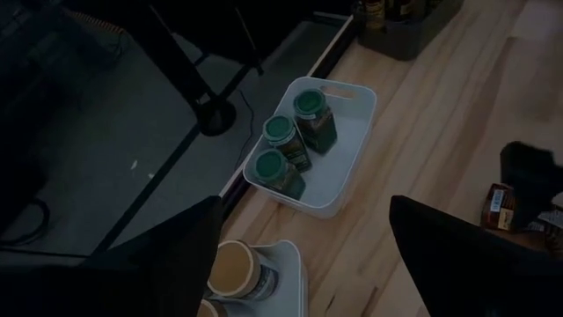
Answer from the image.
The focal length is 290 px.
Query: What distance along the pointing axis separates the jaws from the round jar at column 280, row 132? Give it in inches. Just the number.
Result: 10.7
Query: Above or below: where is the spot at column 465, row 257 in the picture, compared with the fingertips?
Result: below
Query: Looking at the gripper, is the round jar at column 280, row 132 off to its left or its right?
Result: left
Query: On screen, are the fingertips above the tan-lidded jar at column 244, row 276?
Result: yes
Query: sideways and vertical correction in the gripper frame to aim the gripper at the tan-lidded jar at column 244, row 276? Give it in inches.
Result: left 2.0 and down 6.2
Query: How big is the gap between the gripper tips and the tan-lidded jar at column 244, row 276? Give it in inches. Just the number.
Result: 8.6
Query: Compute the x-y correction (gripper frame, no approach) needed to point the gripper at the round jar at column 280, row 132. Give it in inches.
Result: left 0.6 and down 1.5
